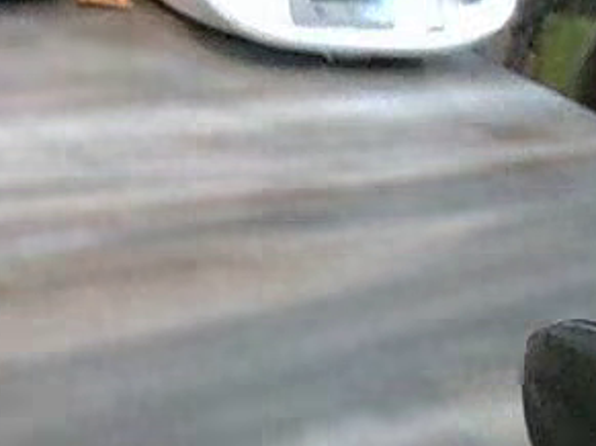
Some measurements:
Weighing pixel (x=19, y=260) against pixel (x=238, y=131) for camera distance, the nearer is pixel (x=19, y=260).
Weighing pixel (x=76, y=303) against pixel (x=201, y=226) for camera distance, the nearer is pixel (x=76, y=303).
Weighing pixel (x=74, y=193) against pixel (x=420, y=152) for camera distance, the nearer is pixel (x=74, y=193).
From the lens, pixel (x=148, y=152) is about 42 cm away.
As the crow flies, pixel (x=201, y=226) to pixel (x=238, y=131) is 12 cm.
